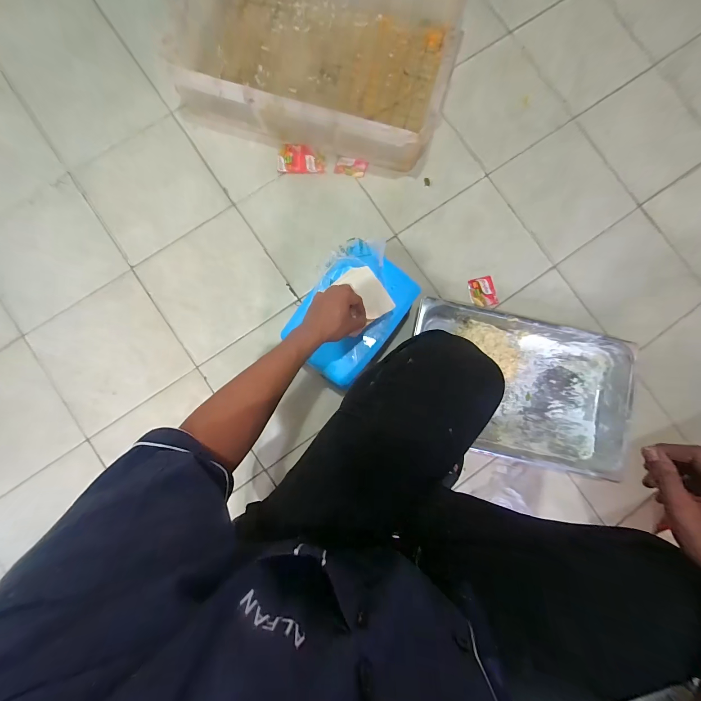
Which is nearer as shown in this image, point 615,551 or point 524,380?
point 615,551

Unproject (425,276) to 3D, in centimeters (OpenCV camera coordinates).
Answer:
(19.6, -19.1, 79.0)

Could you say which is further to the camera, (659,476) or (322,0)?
(322,0)

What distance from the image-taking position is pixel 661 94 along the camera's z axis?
88.8 cm

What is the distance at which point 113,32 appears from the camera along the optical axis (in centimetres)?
88.7

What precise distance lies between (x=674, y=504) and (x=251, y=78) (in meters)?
1.22

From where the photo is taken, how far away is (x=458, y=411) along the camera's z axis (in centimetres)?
36.1

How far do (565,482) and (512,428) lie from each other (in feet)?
0.65

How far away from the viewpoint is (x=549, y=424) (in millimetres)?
765

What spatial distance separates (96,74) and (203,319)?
0.82m

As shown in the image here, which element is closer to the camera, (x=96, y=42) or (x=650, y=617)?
(x=650, y=617)

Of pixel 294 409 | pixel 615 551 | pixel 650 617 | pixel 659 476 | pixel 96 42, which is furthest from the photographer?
pixel 96 42

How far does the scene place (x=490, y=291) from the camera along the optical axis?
2.588 ft

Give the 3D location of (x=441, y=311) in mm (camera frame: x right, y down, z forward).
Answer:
(228, -99, 766)

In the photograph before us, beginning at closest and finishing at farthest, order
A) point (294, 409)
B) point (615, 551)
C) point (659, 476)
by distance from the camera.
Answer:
1. point (659, 476)
2. point (615, 551)
3. point (294, 409)

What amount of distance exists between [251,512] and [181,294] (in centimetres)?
59.6

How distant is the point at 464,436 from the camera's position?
1.175 ft

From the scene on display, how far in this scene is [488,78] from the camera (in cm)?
84.5

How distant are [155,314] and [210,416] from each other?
557mm

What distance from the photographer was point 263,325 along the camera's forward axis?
758 mm

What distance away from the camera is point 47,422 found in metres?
0.83

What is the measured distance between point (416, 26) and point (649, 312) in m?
1.00

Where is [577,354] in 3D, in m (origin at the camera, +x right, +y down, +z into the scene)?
(0.573, 0.010, 0.769)
